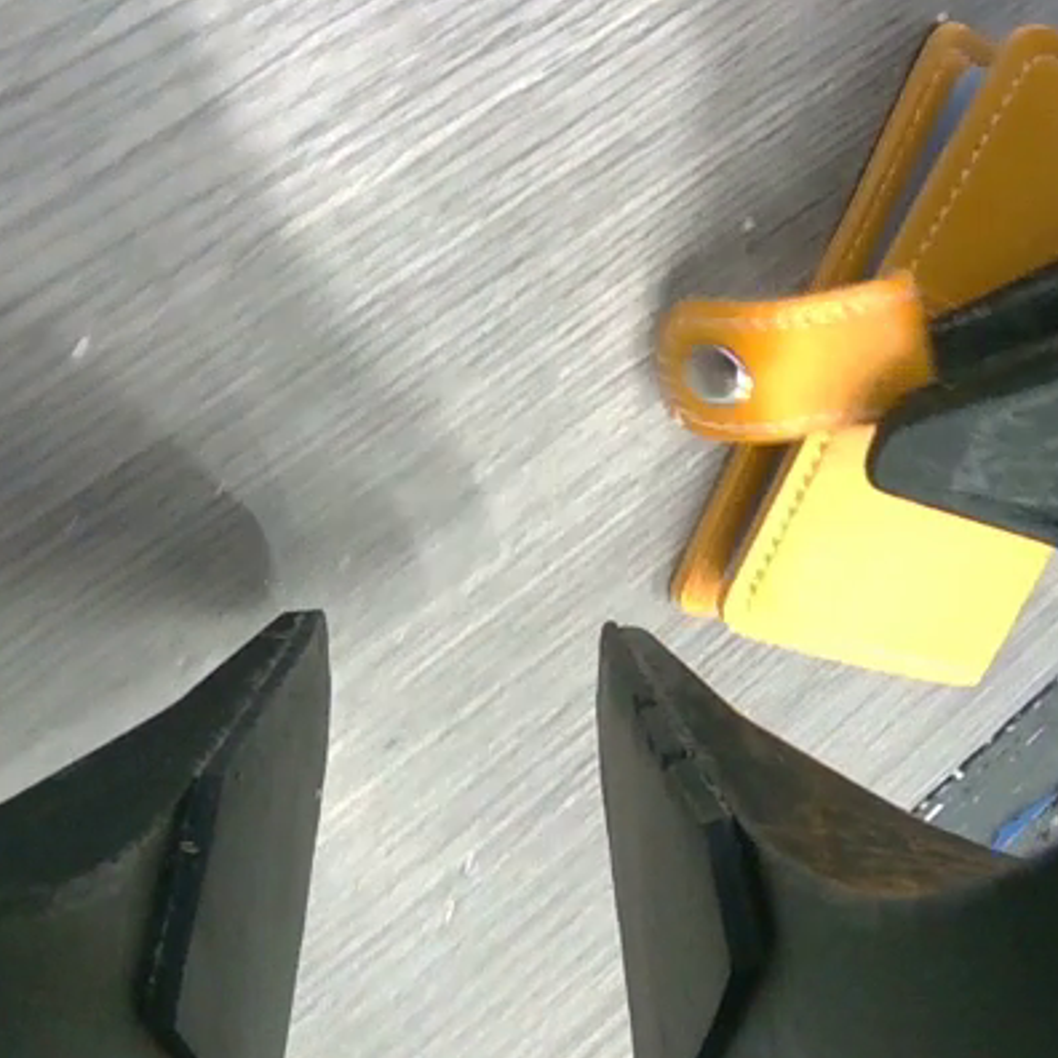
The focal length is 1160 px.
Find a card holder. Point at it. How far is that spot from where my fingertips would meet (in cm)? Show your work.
Where the fingertips would meet: at (453, 640), depth ~ 14.9 cm
Card holder: at (1032, 153), depth ~ 17.4 cm
Ahead = object depth - fingertip depth = 17.4 - 14.9 = 2.5 cm
Right of the fingertips ~ 8.7 cm
Down from the fingertips ~ -7.0 cm
Distance = sqrt(ahead**2 + right**2 + down**2) = sqrt(2.5**2 + 8.7**2 + (-7.0)**2) = 11.4 cm
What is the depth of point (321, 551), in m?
0.155
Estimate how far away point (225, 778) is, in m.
0.091
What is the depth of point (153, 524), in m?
0.138
